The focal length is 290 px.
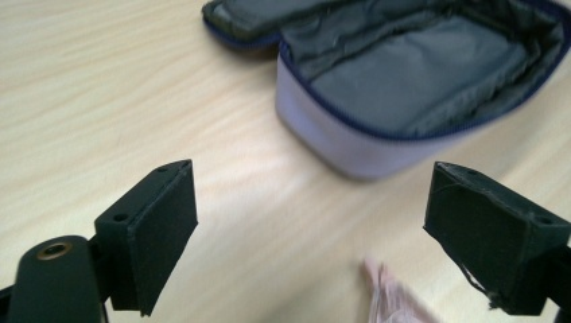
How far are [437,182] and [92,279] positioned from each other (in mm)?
93

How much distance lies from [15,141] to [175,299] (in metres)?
0.148

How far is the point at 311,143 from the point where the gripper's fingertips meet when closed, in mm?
72

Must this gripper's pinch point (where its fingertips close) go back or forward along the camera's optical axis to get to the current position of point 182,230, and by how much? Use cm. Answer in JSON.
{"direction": "back", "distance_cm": 2.4}

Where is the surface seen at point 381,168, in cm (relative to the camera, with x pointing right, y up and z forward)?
(5.7, -0.4, 17.2)

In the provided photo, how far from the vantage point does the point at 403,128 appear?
0.638 feet

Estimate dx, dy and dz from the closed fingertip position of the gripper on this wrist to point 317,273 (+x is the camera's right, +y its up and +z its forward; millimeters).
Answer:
(7, -51, 38)

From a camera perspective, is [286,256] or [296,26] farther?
[296,26]

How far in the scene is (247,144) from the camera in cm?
19.1

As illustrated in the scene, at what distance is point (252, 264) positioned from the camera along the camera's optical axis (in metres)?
0.152

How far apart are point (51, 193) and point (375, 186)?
7.48 inches

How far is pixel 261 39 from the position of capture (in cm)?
20.7

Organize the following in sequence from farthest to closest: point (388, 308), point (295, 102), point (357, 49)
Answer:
point (357, 49) > point (295, 102) > point (388, 308)

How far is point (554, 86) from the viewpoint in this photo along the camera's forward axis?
240 millimetres

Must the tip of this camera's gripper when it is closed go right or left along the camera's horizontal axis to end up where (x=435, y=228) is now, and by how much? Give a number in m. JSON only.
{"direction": "right", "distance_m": 0.038}

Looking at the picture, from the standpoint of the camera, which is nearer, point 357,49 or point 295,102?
point 295,102

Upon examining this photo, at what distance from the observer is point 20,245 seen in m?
0.151

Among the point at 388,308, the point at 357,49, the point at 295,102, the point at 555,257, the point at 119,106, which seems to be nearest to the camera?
the point at 555,257

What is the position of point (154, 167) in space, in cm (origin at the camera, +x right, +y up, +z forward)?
(-8.1, -0.4, 17.9)

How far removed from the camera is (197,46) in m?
0.240

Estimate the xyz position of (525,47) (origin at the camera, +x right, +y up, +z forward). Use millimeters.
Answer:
(196, 93, 237)

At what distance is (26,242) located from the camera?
151mm

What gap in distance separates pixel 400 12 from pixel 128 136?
0.242 m

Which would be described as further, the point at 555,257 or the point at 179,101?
the point at 179,101

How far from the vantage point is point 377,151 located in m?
0.158

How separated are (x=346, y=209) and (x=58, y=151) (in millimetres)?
181

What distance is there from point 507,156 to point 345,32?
14.8 centimetres
